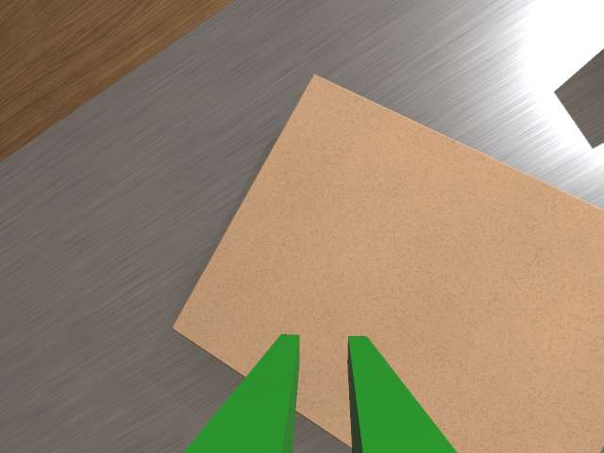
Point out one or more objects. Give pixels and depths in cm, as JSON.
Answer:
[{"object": "box", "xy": [413, 279], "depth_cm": 24.0}]

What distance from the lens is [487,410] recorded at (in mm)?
226

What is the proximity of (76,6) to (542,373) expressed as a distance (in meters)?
1.20

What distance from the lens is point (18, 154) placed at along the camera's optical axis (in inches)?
13.49

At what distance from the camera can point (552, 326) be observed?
0.23 m

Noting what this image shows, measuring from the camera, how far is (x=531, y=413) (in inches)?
8.76

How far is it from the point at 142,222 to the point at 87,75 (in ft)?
2.90

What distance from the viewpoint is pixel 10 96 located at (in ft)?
3.55

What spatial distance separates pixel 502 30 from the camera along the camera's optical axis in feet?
0.93

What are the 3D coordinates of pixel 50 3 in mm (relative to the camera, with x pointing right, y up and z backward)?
(-582, 517, -1090)

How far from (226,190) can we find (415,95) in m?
0.13

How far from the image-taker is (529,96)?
0.28 m

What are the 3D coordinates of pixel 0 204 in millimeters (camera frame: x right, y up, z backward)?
(-218, 16, -341)

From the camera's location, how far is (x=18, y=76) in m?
1.08

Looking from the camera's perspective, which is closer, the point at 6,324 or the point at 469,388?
the point at 469,388

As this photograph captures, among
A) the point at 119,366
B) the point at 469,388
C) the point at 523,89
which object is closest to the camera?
the point at 469,388

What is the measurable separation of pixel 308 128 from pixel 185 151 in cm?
9.9

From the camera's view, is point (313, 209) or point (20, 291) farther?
point (20, 291)
